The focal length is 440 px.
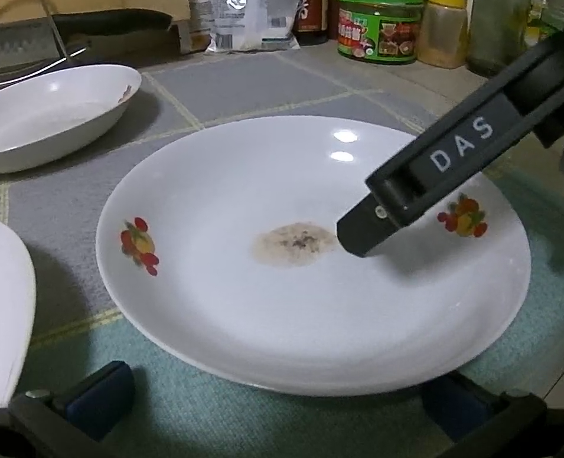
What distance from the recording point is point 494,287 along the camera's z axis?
0.512 feet

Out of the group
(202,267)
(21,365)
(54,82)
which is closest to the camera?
(21,365)

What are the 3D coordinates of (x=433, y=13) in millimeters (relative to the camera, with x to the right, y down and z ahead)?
(175, -255, 449)

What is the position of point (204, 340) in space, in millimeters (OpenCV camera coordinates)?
(-27, 39, 149)

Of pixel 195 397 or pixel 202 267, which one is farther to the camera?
pixel 202 267

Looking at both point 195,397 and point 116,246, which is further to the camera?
point 116,246

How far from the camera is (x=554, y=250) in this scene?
210 millimetres

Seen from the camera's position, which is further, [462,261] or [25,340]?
[462,261]

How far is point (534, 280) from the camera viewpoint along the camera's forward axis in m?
0.190

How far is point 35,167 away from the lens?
277mm

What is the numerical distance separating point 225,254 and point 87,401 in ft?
0.340

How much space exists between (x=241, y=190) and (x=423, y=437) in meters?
0.149

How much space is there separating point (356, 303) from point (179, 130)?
0.203m

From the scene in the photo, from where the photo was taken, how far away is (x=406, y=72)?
449 millimetres

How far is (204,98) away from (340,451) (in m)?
0.315

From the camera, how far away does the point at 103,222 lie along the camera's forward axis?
0.174 m

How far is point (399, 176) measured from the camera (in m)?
0.127

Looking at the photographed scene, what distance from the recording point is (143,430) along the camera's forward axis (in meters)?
0.129

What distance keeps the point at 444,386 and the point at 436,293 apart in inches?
2.56

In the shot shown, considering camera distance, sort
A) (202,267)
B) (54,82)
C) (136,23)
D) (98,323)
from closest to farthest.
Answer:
(98,323) → (202,267) → (54,82) → (136,23)

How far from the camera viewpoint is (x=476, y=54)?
0.462 m

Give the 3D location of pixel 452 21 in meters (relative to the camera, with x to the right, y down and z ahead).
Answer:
(0.196, -0.245, 0.446)

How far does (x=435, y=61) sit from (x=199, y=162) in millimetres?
376
